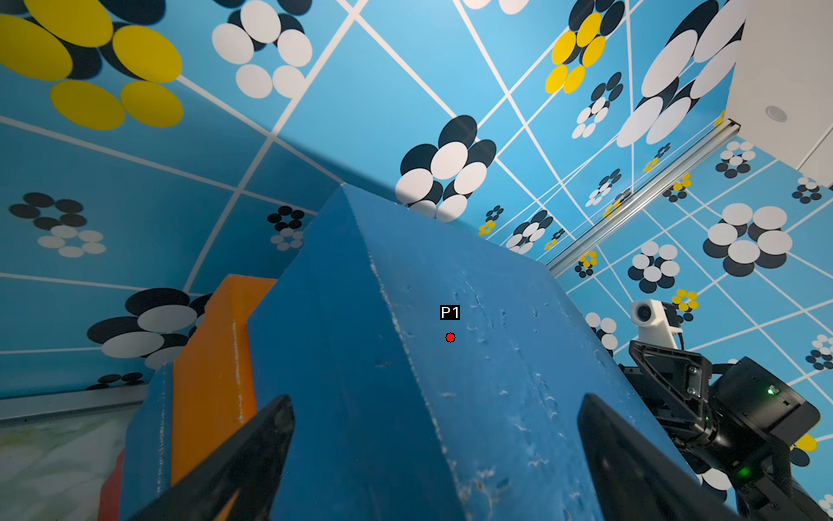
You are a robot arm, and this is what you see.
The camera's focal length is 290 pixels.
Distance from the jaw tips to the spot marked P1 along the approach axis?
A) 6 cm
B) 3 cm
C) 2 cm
B
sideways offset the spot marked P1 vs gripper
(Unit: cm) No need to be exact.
Right by 1 cm.
